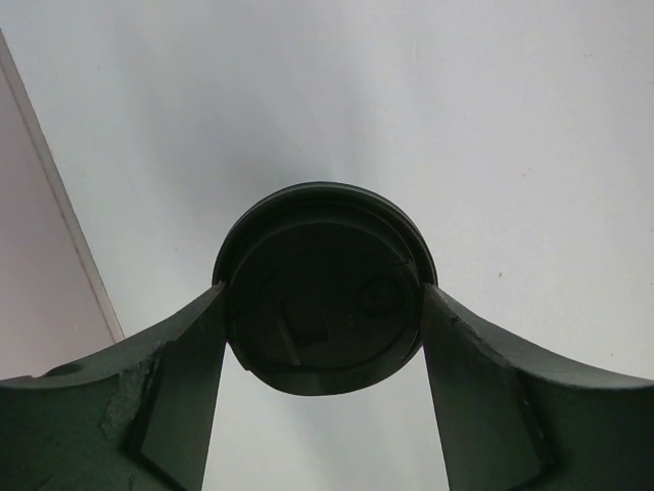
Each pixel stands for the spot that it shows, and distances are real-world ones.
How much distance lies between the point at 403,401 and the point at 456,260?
117 millimetres

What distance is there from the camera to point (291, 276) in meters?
0.139

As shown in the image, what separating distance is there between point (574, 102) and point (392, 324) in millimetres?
206

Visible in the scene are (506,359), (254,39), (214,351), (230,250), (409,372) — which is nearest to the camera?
(506,359)

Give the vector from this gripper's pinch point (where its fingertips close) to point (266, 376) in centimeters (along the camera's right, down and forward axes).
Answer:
(-2.3, 3.1, 0.2)

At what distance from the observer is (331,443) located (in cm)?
32.0

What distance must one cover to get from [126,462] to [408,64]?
252 mm

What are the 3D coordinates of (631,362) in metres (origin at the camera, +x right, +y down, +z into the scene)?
(0.218, 0.082, 0.286)

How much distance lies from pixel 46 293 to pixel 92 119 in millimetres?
134

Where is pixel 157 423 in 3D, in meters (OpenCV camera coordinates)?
(-0.037, 0.037, 0.084)

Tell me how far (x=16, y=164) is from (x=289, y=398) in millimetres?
266

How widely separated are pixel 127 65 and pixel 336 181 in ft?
0.524

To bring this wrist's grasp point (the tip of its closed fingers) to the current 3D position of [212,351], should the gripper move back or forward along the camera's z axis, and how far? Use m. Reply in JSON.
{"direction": "back", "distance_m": 0.027}

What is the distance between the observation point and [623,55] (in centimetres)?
24.1

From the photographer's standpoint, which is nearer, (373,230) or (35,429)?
(35,429)

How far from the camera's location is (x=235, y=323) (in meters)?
0.144

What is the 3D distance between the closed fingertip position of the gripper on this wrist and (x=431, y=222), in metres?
0.148

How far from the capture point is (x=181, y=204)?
0.284 meters

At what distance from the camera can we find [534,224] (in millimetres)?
269

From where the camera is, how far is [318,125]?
10.40 inches

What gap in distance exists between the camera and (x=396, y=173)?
0.878 ft

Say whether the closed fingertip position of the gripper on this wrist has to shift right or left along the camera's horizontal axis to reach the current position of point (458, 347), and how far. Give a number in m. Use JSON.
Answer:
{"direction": "right", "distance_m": 0.036}

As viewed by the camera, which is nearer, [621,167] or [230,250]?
[230,250]

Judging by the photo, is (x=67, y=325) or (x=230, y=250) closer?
(x=230, y=250)

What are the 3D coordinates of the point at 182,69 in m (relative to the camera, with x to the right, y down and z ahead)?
(-0.098, -0.119, 0.262)

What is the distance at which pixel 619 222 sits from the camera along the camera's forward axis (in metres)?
0.264

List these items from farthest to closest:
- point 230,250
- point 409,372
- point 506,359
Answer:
point 409,372 → point 230,250 → point 506,359
